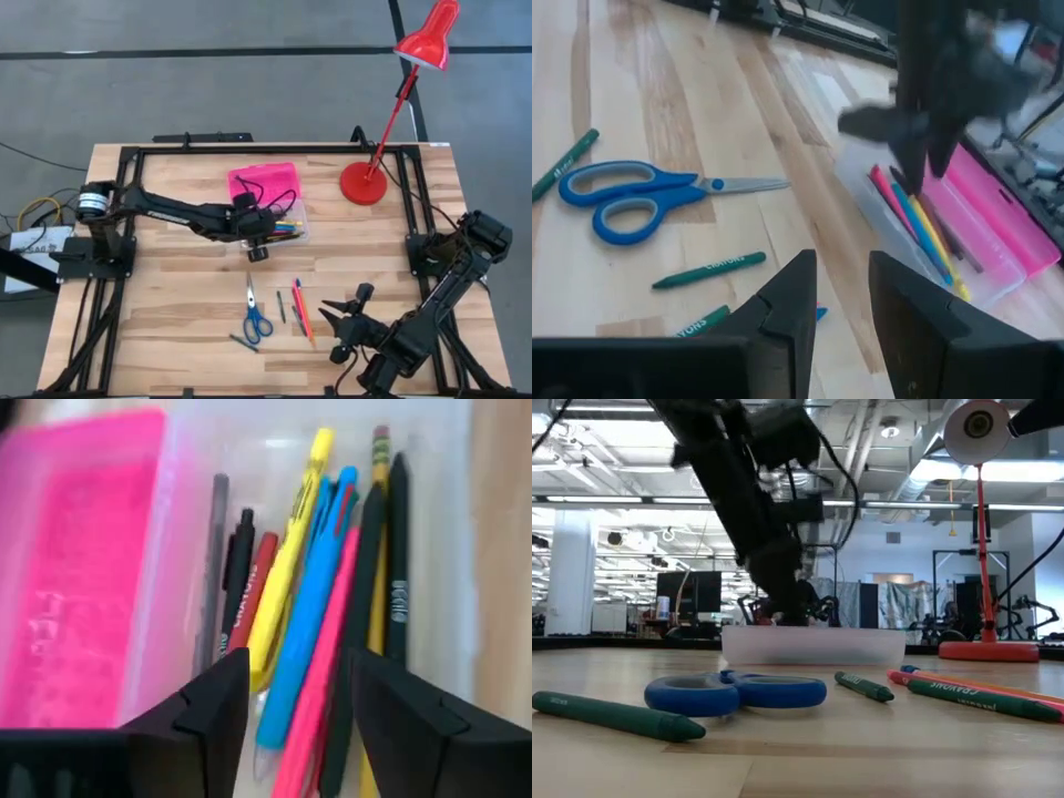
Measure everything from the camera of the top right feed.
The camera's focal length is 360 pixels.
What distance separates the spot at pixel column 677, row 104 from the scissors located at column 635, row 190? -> 14.1 centimetres.
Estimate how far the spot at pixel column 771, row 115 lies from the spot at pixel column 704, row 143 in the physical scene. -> 11.3 centimetres.
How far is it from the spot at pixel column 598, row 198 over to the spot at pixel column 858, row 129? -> 20.1 centimetres.
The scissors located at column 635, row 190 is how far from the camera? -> 27.8 centimetres.
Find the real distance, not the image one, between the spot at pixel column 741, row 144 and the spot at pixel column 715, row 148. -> 3.3 centimetres.
